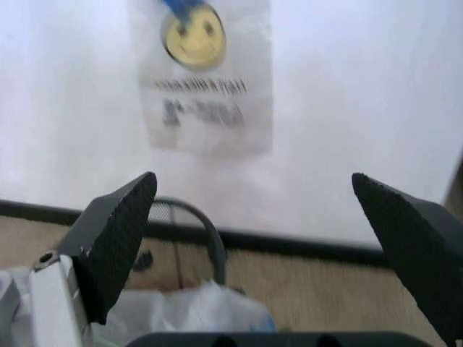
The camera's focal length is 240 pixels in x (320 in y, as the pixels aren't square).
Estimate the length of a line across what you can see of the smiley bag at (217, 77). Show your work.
Actual span: about 28.9 cm
Edges: (137, 77), (271, 77)
Apparent span = 271 - 137 = 134 px
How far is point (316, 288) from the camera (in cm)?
55.5
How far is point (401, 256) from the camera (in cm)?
9.0
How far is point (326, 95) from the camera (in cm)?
45.4
